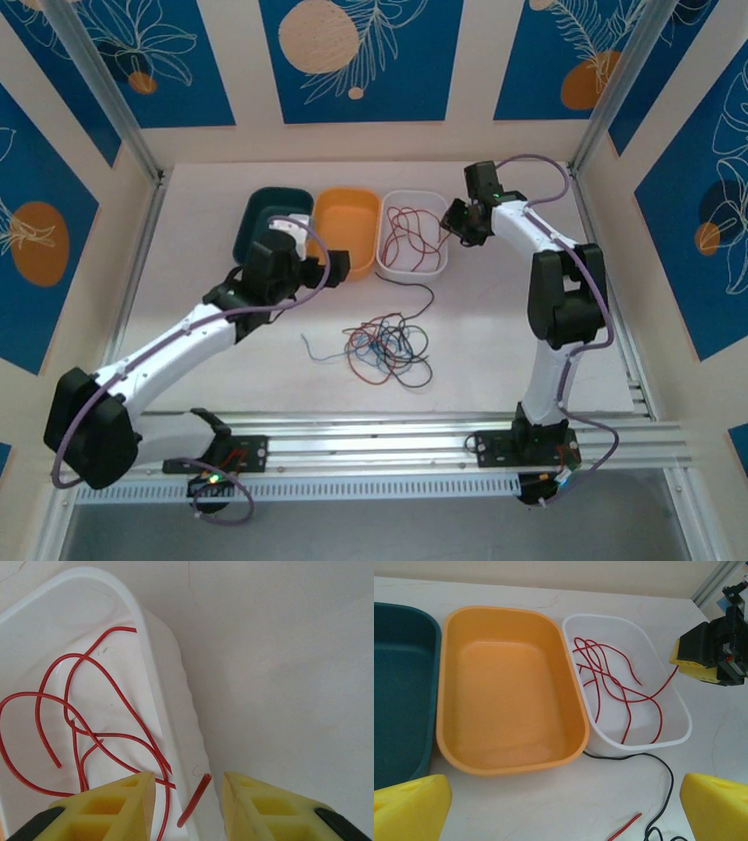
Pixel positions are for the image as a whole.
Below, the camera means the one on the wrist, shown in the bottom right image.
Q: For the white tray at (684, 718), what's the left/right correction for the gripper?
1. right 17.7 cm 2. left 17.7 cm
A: 1.
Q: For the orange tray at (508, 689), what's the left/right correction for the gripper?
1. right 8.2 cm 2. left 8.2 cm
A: 2.
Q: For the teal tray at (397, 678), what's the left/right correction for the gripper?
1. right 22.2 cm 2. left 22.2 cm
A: 2.
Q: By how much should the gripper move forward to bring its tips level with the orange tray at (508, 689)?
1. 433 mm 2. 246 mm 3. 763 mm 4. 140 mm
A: 2.
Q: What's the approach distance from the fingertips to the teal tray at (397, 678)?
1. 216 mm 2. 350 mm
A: 1.
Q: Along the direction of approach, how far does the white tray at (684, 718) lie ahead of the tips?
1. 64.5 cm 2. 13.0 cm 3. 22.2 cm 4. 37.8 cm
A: 3.
